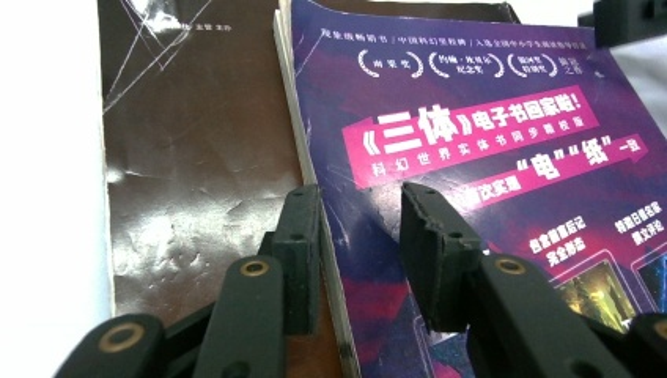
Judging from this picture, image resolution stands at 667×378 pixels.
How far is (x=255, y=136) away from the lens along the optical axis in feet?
0.41

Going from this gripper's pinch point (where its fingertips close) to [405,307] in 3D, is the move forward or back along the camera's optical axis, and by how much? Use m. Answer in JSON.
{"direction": "back", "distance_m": 0.022}

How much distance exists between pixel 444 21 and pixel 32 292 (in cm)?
18.0

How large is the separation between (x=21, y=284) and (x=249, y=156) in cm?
7.3

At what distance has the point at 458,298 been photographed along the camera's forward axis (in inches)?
2.84

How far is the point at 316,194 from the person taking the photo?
90mm

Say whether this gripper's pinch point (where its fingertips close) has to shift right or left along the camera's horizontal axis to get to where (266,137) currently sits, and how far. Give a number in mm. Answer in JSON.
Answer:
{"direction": "left", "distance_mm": 34}

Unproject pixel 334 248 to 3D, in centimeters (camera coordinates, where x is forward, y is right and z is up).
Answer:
(9.3, 0.0, -1.6)

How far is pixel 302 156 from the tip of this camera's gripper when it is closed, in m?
0.03

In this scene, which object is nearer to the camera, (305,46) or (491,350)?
(491,350)

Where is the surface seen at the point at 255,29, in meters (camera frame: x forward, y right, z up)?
(0.145, -0.033, 0.068)

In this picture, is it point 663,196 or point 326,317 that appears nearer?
point 326,317

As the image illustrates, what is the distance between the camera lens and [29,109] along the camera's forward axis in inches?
4.39

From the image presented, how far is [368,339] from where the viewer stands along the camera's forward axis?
87mm

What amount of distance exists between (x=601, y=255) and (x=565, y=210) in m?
0.02

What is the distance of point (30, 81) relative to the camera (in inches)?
4.55

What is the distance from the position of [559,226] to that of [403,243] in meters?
0.07

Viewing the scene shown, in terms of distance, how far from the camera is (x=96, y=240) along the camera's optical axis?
101mm

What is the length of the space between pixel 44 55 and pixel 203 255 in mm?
94

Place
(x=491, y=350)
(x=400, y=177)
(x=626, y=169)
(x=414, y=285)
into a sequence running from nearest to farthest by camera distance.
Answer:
(x=491, y=350) → (x=414, y=285) → (x=400, y=177) → (x=626, y=169)

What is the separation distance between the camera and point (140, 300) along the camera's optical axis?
0.09m

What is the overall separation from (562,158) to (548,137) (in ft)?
0.03

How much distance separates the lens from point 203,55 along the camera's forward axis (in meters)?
0.13

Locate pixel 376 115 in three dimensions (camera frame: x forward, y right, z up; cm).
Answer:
(11.4, 1.5, 2.5)

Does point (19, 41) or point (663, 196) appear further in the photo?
point (663, 196)

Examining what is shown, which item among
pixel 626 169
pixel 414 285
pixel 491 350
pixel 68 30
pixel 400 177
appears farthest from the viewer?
pixel 626 169

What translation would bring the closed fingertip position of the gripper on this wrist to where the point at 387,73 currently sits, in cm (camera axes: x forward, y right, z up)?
(1.2, 1.1, 5.0)
